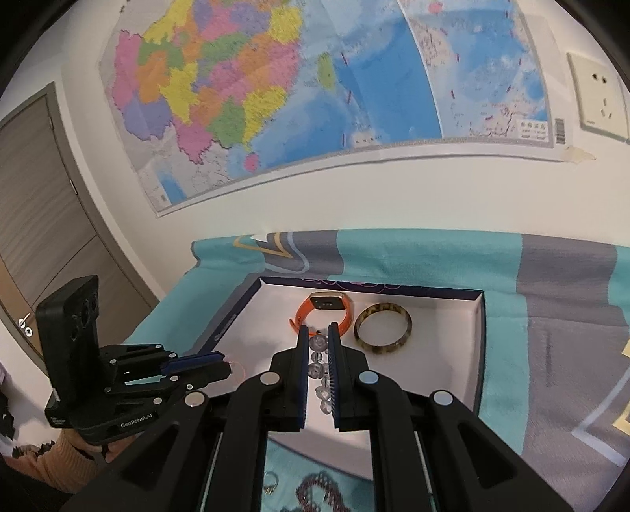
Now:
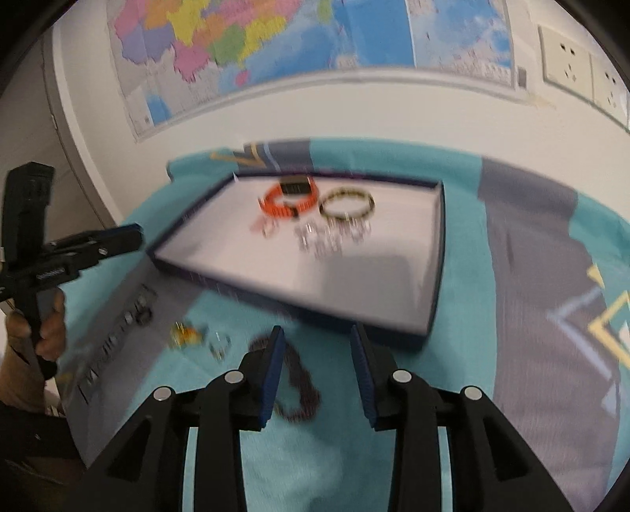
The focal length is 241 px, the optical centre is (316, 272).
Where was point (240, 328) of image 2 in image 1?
[286, 468]
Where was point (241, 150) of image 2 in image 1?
[265, 240]
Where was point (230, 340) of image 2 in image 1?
[278, 477]
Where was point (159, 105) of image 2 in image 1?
[172, 184]
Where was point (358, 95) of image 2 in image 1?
[383, 180]
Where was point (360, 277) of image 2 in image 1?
hidden
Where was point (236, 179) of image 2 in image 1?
[263, 284]
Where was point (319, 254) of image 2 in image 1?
hidden
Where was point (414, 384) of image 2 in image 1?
on the gripper
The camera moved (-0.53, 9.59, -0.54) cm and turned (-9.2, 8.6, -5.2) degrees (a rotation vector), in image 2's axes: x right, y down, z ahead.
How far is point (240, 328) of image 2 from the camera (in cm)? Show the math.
Match in image 1: (286, 468)
Lens distortion: too large to triangulate
Depth by eye ≈ 18.3 cm
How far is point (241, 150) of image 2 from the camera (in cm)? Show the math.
Match in image 1: (265, 240)
Lens distortion: too large to triangulate
Depth by eye ≈ 39.9 cm
